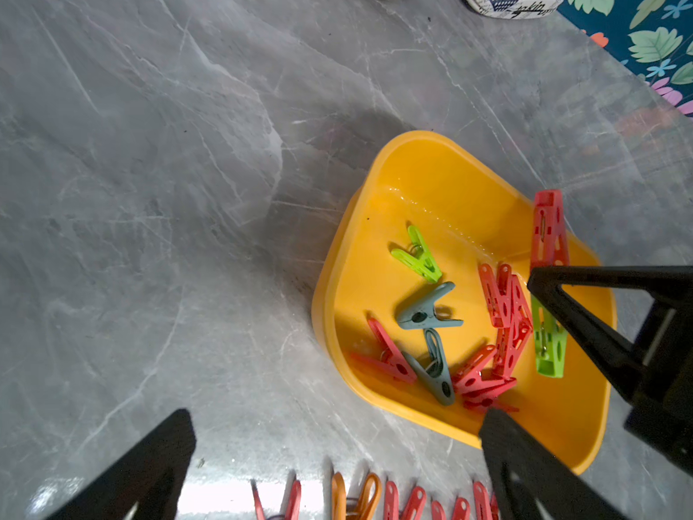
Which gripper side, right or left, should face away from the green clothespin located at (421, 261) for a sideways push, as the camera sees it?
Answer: left
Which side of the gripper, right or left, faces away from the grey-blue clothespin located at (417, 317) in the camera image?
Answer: left
